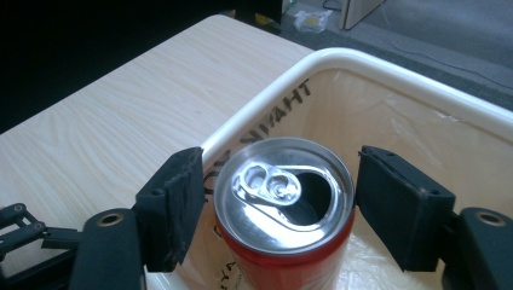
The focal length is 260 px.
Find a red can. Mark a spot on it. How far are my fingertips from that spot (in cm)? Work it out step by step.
Where the fingertips would meet: at (276, 160), depth ≈ 11.2 cm
Red can: at (283, 193), depth ≈ 8.5 cm
Forward = object depth − fingertip depth = 8.5 − 11.2 = -2.7 cm
Right of the fingertips ≈ 0.0 cm
Down from the fingertips ≈ 0.9 cm
Straight-line distance = √(forward² + right² + down²) = √((-2.7)² + 0.0² + 0.9²) = 2.8 cm
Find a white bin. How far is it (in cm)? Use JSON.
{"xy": [347, 102], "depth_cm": 17.7}
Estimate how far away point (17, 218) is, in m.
0.221
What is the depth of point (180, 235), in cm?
7.4
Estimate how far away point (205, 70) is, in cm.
40.7
